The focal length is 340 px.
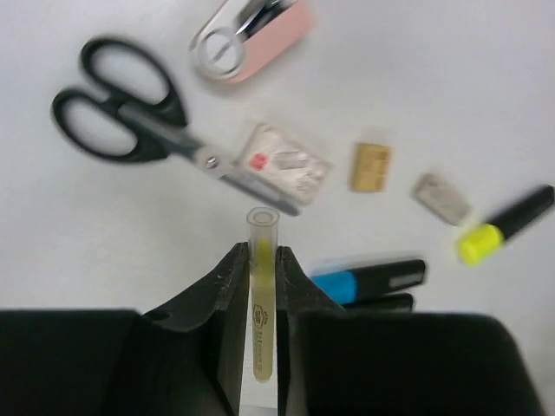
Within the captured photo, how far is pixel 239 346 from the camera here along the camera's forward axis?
108mm

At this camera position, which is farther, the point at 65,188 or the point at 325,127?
the point at 325,127

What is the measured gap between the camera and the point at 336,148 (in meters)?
0.232

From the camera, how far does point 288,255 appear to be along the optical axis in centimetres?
12.8

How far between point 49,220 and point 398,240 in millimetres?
246

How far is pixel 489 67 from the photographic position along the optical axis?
245 mm

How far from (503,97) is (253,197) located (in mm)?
208

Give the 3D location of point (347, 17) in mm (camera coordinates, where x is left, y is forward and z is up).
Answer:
(-44, 204, 119)

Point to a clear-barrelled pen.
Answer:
(261, 295)

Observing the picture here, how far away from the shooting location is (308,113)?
218mm

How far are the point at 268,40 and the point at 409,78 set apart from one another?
11.1 centimetres

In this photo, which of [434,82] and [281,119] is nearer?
[281,119]

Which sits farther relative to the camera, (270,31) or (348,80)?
(348,80)

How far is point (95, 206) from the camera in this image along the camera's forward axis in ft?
0.653

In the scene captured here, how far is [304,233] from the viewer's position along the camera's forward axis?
0.248m

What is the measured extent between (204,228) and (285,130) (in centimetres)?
8.3

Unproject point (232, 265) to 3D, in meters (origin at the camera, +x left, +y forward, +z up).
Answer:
(0.014, 0.115, -0.018)

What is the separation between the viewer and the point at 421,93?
23.6 cm
